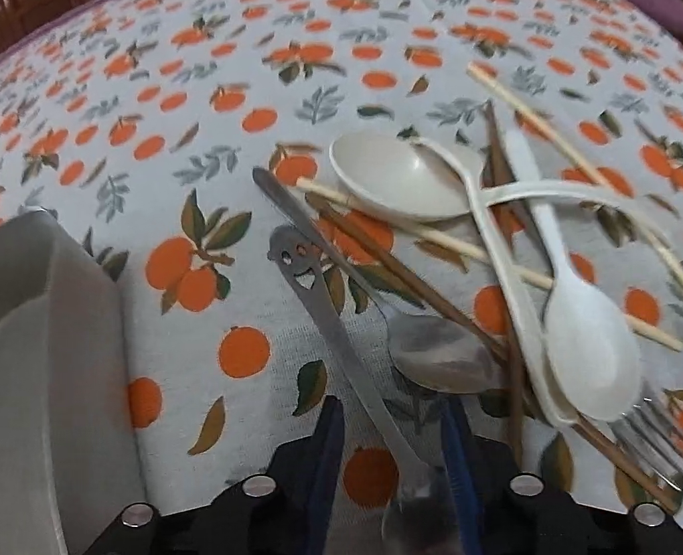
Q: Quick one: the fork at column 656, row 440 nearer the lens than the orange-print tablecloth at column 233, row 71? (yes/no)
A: Yes.
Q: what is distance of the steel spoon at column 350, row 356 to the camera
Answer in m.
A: Around 0.149 m.
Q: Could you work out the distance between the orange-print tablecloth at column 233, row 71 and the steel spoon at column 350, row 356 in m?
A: Around 0.216 m.
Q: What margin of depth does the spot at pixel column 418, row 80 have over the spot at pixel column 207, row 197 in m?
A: Around 0.037 m.
